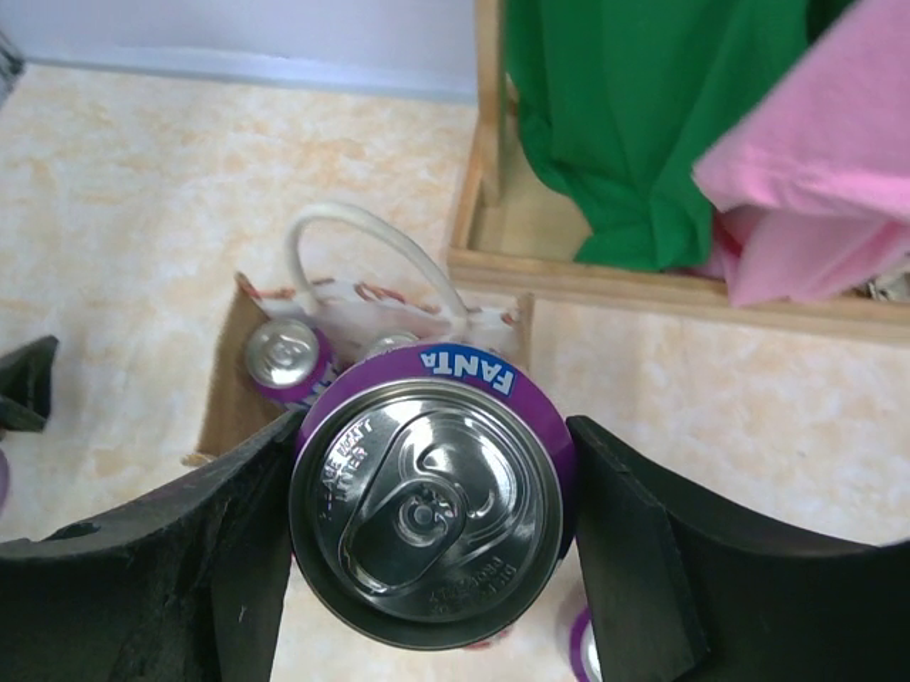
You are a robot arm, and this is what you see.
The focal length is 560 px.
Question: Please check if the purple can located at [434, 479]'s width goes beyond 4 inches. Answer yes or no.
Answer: No.

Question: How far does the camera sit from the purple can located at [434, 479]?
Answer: 10.5 centimetres.

